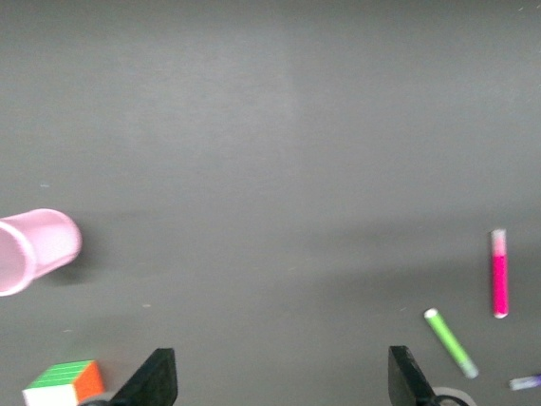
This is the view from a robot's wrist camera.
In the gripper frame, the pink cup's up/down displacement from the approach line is 0.030 m up.
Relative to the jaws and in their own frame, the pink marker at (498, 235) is 0.278 m right, 0.027 m up and 0.351 m forward.
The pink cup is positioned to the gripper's left.
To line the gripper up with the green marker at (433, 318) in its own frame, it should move 0.191 m right and 0.092 m down.
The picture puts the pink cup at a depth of 0.422 m.
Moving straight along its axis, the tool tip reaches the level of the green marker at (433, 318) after 0.354 m.
